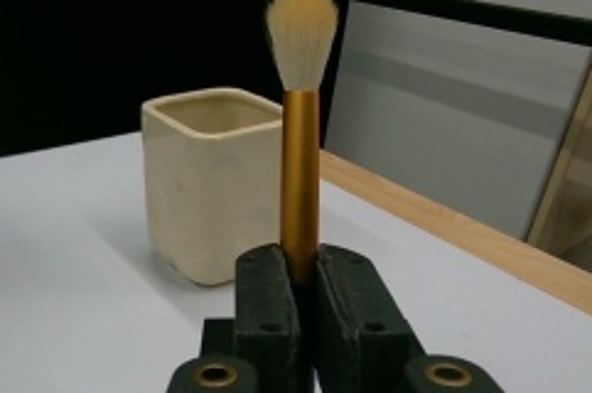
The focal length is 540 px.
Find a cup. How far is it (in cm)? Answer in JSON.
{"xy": [192, 178], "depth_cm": 30.6}
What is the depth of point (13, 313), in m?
0.322
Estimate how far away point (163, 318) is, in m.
0.328
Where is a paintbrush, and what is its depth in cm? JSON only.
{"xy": [300, 8], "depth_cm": 8.0}
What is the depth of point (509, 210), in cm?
143.8
